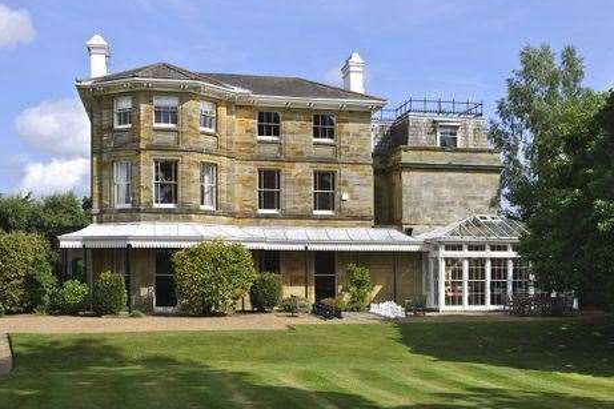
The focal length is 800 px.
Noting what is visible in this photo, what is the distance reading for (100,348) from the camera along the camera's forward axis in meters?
21.9

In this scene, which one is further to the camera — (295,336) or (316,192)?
(316,192)

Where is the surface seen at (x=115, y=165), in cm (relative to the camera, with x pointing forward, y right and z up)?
(3165, -746, 151)

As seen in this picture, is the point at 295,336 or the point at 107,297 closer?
the point at 295,336

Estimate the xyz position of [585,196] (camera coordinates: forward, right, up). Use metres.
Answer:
(23.00, 8.07, 0.23)

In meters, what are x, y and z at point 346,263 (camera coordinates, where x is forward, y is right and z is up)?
(33.65, 1.67, -2.45)

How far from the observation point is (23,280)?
2891 cm

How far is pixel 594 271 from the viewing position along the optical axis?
23861 millimetres

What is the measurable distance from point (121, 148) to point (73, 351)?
11574 mm

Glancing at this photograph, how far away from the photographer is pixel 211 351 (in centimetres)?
2197

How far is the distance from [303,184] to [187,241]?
6517 mm

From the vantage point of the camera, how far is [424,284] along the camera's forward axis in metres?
33.9

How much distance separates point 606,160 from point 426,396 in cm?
588

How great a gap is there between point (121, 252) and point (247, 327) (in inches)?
300

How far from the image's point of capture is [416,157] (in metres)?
35.6

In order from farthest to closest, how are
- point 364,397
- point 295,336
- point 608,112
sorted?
point 295,336 > point 364,397 > point 608,112

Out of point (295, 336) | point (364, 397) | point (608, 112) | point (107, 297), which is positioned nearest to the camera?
point (608, 112)

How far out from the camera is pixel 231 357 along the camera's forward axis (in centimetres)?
2127

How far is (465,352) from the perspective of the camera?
73.6ft

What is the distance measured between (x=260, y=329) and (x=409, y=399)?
10.6m

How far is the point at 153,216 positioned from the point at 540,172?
19.2m

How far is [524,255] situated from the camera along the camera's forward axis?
2939cm
